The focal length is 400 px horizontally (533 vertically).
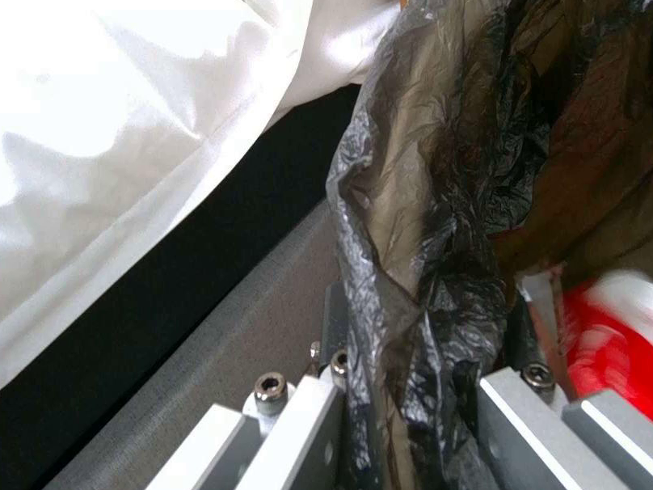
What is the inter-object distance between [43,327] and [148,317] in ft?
0.404

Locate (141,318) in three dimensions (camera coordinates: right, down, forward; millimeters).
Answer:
(-201, 60, 442)

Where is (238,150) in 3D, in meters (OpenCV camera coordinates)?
(-0.086, -0.070, 0.398)

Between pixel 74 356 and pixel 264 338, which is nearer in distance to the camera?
pixel 74 356

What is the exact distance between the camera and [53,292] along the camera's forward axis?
1.069 feet

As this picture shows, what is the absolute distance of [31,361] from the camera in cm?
33.1

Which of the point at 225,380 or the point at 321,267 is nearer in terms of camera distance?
the point at 225,380

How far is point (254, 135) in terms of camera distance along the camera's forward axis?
40.4cm

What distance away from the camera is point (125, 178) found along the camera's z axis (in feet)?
1.119

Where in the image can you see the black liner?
[416, 269]

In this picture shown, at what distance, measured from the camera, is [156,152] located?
1.161 feet

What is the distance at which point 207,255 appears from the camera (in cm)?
49.0

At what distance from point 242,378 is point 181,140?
0.850 ft

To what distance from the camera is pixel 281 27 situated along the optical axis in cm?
40.3

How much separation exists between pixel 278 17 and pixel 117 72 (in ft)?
0.515

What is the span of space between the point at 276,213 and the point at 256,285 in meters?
0.080

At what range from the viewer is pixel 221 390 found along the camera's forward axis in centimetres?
49.8

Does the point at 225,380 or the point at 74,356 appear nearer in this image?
the point at 74,356
